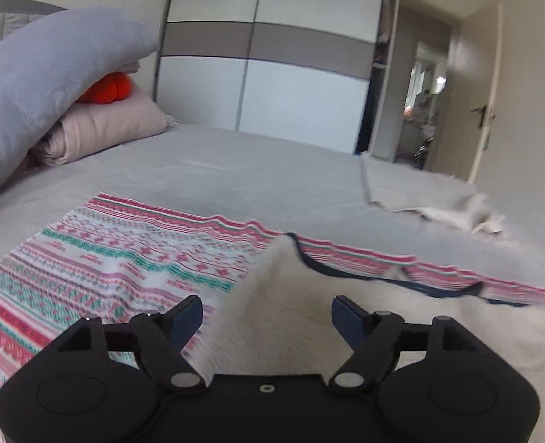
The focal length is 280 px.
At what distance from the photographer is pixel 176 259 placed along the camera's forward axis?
0.321 meters

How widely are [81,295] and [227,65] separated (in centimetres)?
193.3

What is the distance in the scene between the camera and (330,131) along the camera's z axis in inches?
72.78

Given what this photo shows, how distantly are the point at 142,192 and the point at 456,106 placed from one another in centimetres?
245.9

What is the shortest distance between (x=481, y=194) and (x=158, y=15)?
2352mm

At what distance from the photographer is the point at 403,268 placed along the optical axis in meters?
0.385

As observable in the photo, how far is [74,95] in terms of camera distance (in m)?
0.522

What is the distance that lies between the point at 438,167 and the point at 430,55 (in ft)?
6.823

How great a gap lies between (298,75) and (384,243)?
1631 millimetres

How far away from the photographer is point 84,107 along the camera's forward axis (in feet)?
2.026

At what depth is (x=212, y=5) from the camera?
5.104 ft

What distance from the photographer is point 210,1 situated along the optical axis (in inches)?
60.66

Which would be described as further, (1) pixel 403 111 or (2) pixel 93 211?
(1) pixel 403 111

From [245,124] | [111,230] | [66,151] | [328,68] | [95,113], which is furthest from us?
[245,124]

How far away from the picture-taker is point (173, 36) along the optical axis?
1.691m

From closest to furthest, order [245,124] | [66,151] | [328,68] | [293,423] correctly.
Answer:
[293,423], [66,151], [328,68], [245,124]

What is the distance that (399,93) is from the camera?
3.090 meters

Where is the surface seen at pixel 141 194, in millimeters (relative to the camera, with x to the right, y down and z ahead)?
(-246, -53, 481)

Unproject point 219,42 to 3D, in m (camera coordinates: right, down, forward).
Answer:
(-0.367, -1.292, 1.680)

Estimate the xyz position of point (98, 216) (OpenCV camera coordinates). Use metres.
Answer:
(-0.275, -0.010, 0.379)

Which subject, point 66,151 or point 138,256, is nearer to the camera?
point 138,256

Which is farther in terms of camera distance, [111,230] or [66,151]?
[66,151]

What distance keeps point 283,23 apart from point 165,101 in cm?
106.1
